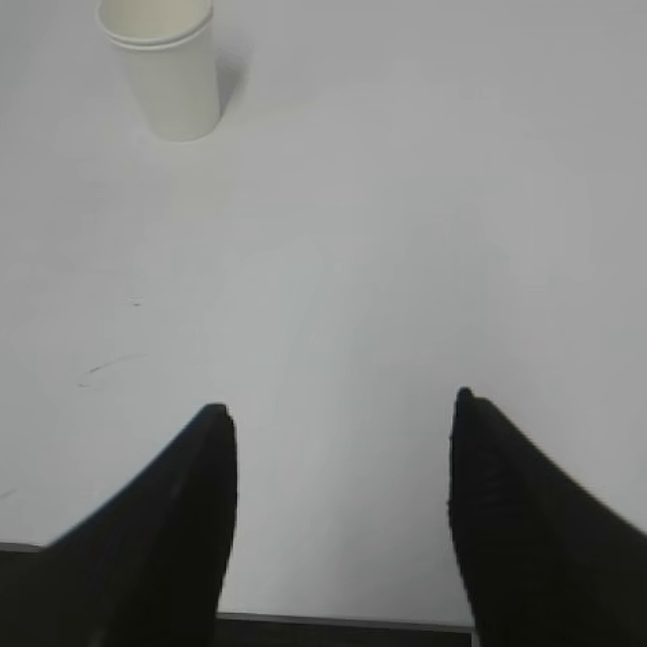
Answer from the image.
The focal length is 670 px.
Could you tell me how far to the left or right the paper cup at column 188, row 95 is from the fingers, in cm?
left 9.5
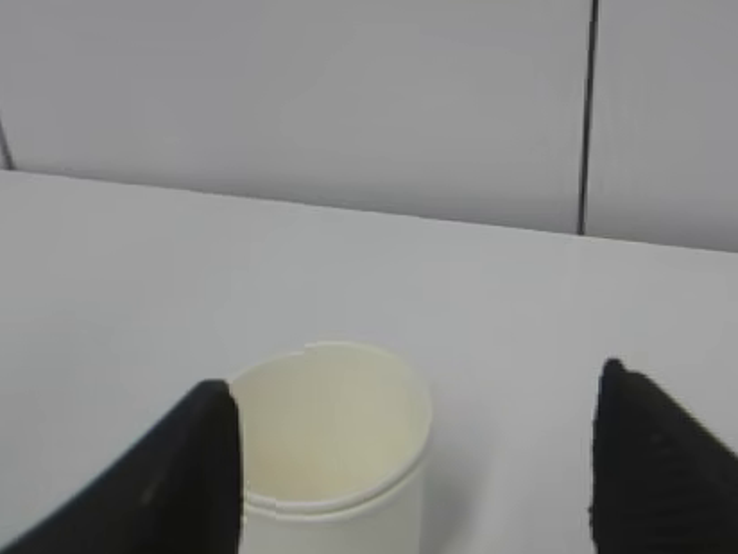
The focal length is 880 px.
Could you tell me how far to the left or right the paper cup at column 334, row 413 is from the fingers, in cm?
left 2.6
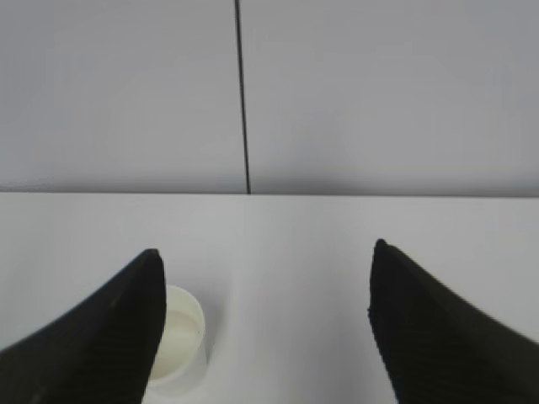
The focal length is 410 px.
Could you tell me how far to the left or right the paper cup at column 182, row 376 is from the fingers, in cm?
left 6.2
